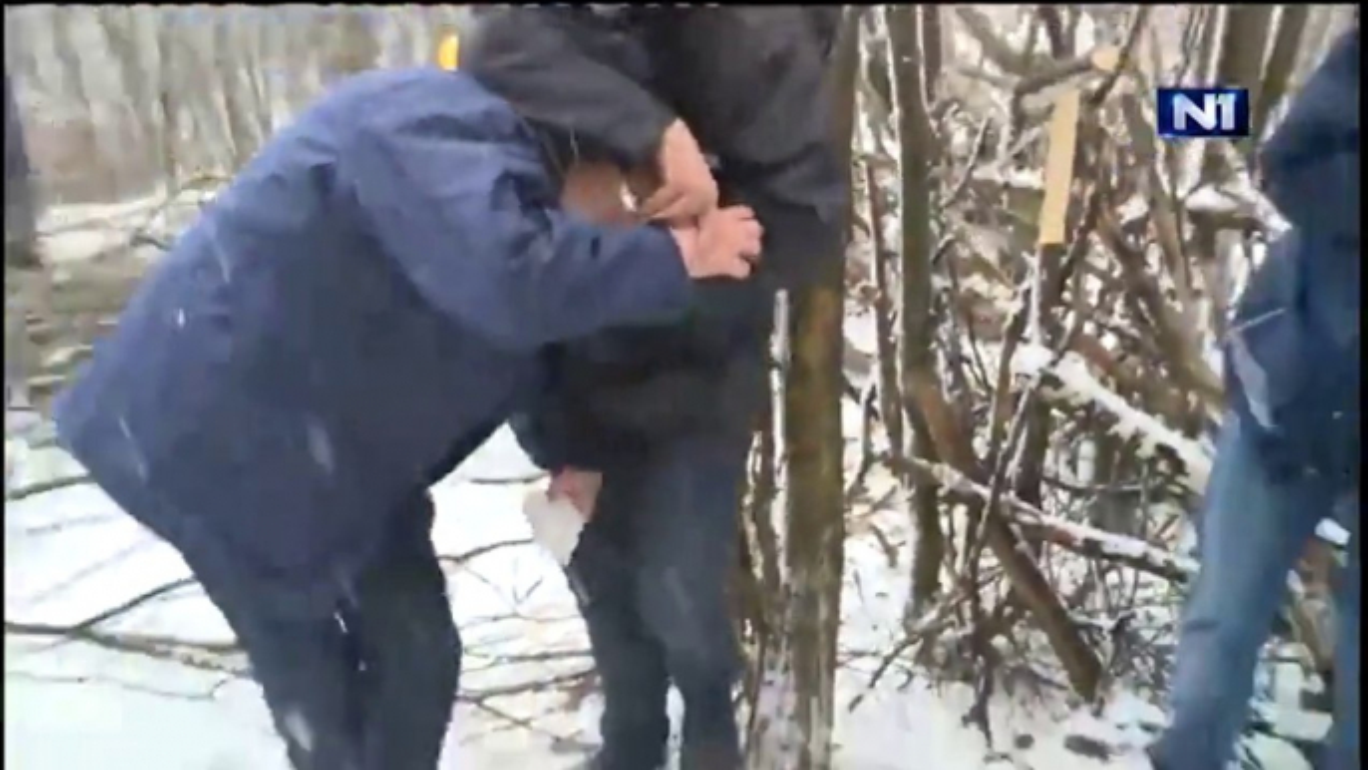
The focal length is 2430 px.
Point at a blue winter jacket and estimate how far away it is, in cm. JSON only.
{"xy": [349, 328], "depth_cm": 329.4}
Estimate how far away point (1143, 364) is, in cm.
348.2
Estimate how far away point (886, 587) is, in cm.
352.2
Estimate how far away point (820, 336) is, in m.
3.427
